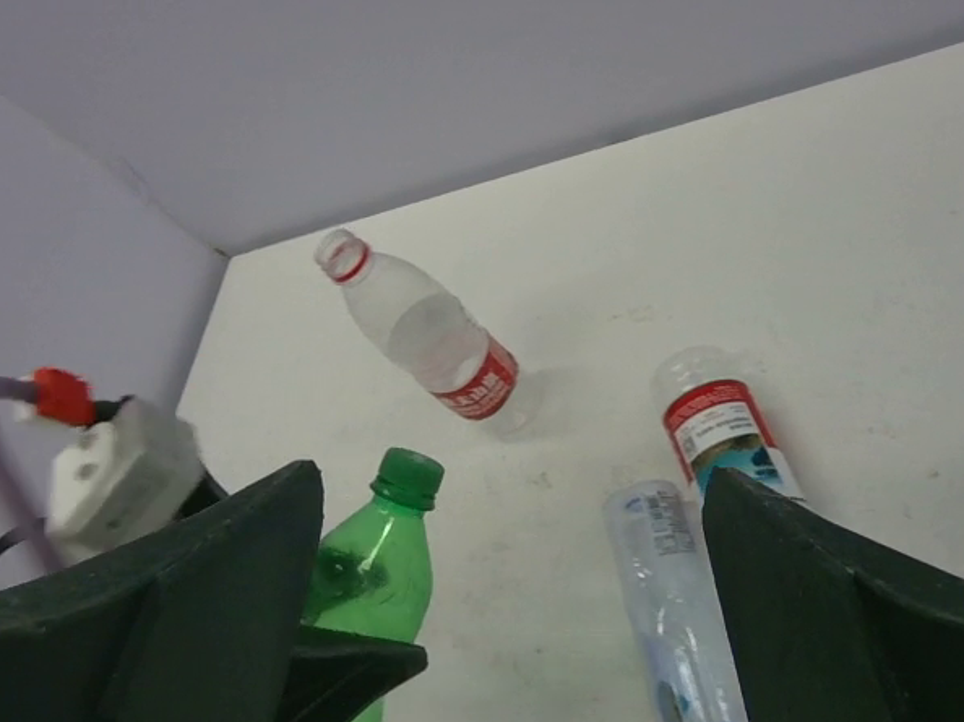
When a scanner sweeps this picture from top to bottom, does it reach the green bottle at pixel column 370, row 584 earlier than the standing bottle at pixel column 417, row 333? no
Sorting by position in the frame with the highest in the image listed first, which of the standing bottle at pixel column 417, row 333 or the green bottle at pixel column 370, row 584 comes first? the standing bottle
Flicking between left and right images of a stereo camera here, which would appear to jump more: the standing bottle at pixel column 417, row 333 or the green bottle at pixel column 370, row 584? the green bottle
